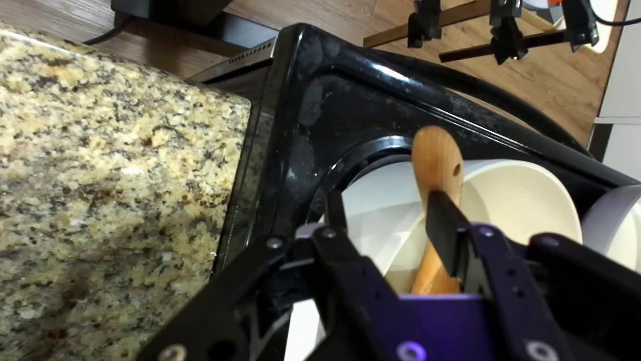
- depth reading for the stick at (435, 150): 17.1 cm.
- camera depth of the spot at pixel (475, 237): 12.4 cm.
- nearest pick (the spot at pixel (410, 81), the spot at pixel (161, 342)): The spot at pixel (161, 342).
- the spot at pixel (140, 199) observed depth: 29.3 cm.
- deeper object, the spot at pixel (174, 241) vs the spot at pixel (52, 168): The spot at pixel (174, 241).
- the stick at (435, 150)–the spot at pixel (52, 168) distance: 26.1 cm.
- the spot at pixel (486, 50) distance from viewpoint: 57.8 cm.
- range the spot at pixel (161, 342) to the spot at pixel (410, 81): 30.8 cm.
